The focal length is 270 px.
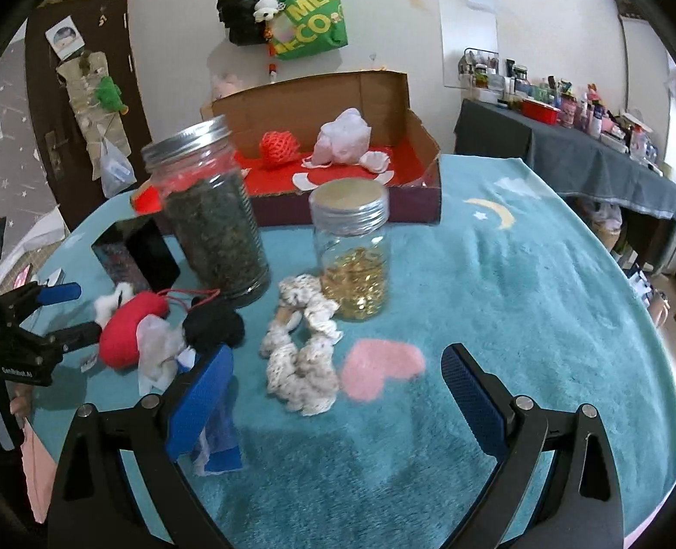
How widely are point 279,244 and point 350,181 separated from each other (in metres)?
0.12

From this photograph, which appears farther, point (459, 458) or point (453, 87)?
point (453, 87)

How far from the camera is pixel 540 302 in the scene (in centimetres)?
15.3

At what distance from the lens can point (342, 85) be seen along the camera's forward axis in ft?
1.18

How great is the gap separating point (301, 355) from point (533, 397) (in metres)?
0.13

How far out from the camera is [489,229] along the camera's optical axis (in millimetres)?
225

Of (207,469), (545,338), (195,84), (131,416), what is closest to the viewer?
(131,416)

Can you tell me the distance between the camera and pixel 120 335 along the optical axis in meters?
0.14

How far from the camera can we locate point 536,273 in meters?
0.17

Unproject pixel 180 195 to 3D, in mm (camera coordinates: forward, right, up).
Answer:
(126, -89, 44)

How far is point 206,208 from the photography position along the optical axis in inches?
5.38

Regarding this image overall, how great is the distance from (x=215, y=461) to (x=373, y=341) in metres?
0.11

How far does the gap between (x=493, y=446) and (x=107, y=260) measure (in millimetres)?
288

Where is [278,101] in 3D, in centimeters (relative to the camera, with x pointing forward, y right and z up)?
(38.6, -10.3, 30.1)

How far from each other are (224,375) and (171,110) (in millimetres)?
1757

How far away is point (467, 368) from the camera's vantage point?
86 millimetres

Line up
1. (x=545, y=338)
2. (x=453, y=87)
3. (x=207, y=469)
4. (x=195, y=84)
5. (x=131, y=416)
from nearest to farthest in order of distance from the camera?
(x=131, y=416)
(x=207, y=469)
(x=545, y=338)
(x=453, y=87)
(x=195, y=84)

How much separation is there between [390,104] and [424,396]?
0.43 metres

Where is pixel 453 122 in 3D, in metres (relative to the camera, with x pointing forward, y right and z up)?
(1.077, 0.572, 0.749)

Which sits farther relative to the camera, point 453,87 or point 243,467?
point 453,87

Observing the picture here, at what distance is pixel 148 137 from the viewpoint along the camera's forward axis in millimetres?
1232

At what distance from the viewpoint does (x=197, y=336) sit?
0.14 m
